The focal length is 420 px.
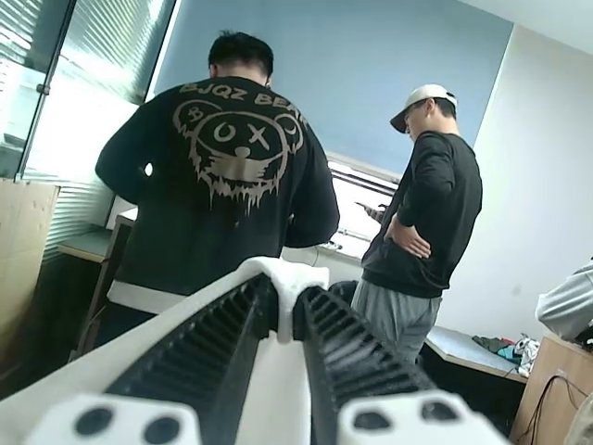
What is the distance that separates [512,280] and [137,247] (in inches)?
92.27

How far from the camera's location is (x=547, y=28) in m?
2.379

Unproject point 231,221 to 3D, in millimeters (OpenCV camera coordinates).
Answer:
(-174, -4, 976)

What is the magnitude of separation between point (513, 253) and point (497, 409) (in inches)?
36.24

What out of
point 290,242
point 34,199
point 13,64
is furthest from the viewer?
point 34,199

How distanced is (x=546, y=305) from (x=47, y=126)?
219.1 cm

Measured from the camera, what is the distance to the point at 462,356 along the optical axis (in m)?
2.012

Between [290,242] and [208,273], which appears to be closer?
[208,273]

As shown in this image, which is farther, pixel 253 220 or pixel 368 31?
pixel 368 31

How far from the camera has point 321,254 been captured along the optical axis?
2.453 m

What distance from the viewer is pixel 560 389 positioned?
1.642 meters

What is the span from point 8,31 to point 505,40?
2.411 meters

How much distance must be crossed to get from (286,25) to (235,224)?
68.28 inches

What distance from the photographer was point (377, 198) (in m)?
2.454

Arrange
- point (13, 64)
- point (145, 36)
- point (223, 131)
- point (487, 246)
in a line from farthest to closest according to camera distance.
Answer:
1. point (487, 246)
2. point (145, 36)
3. point (13, 64)
4. point (223, 131)

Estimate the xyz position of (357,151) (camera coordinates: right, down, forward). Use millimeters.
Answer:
(300, -413, 2417)

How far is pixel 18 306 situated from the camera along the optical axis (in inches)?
66.97

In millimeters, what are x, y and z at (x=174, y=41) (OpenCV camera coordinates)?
(-718, -998, 2306)

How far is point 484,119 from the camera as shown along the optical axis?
8.149 ft

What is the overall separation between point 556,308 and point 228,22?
2135 mm

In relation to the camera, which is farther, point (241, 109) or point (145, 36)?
point (145, 36)

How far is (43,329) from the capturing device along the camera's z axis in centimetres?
188.9

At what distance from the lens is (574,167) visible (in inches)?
100.46
